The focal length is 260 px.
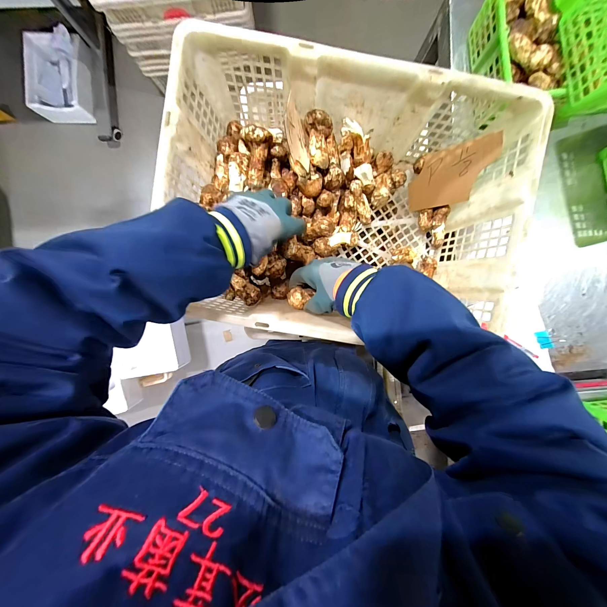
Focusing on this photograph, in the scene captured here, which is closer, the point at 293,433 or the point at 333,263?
the point at 293,433

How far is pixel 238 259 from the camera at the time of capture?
0.936ft

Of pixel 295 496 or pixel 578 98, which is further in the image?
pixel 578 98

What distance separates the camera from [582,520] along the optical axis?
157 mm

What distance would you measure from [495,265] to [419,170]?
0.22m

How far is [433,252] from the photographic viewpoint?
19.41 inches

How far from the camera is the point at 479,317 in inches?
14.77

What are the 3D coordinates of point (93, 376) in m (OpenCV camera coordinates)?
(-0.179, 0.062, 0.217)

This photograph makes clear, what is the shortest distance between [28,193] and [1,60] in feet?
2.01

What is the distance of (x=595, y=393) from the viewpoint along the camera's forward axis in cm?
47.6

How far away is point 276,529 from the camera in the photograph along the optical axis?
5.16 inches

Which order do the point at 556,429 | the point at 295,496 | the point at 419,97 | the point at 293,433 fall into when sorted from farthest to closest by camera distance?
the point at 419,97 > the point at 556,429 > the point at 293,433 > the point at 295,496

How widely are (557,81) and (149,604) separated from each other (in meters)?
0.76

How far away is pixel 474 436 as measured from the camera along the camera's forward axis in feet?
0.69

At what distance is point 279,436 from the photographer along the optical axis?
160 millimetres

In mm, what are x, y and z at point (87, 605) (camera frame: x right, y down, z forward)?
(-69, 96, 81)

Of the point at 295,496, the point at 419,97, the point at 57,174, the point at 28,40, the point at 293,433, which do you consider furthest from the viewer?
the point at 57,174

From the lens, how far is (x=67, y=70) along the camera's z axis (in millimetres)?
1129

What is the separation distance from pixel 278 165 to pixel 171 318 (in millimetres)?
309

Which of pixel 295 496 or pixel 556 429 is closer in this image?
pixel 295 496

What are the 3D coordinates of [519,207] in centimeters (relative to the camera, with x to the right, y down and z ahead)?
(28.5, -12.7, 33.7)

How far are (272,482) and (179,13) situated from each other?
51.44 inches

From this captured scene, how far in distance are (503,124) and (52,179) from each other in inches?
75.61
